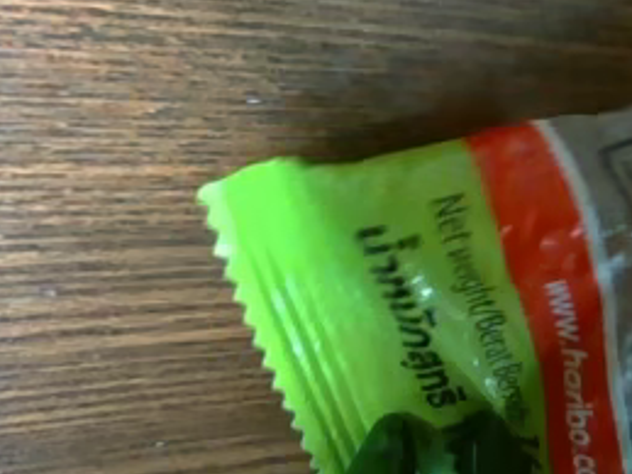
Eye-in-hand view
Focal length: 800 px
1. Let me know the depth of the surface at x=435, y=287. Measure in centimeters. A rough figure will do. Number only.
8
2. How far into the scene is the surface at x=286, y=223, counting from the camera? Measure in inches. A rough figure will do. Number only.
3
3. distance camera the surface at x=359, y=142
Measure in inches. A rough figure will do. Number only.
3
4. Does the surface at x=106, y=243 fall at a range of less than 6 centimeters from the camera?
no
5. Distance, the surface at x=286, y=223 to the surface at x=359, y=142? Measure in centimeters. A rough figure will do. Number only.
1
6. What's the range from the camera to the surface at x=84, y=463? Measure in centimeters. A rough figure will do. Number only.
9
